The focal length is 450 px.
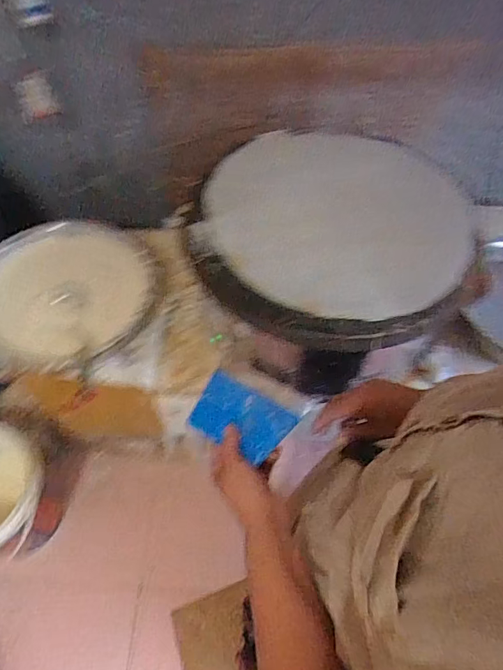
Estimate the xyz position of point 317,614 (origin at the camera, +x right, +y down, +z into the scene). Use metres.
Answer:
(0.058, 0.245, 0.397)

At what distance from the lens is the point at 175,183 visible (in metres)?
1.330

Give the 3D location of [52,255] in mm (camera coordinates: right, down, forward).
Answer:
(-442, -177, 1007)

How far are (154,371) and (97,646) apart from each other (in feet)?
2.739

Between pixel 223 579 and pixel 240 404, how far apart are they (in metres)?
0.935

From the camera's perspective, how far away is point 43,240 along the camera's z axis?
40.17 inches

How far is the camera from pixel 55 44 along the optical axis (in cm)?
88.2

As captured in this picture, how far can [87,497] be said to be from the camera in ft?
4.511

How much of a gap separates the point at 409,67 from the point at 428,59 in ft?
0.121

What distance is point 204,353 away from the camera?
3.288 feet

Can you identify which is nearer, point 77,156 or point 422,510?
point 422,510

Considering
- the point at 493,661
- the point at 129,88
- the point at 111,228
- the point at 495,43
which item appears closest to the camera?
the point at 493,661

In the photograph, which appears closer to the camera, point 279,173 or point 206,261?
point 206,261

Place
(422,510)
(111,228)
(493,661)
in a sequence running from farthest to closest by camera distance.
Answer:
1. (111,228)
2. (422,510)
3. (493,661)

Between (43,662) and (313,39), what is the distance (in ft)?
5.370

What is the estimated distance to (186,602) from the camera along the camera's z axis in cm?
124.2

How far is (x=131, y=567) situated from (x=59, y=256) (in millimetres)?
889

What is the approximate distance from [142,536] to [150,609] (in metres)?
0.188

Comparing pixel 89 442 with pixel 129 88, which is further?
pixel 89 442

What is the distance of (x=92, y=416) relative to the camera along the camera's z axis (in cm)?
135.2

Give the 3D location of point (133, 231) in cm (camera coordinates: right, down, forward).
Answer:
(-30.2, -26.4, 116.1)

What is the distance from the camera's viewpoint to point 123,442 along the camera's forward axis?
1420mm

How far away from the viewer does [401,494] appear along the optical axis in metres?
0.285
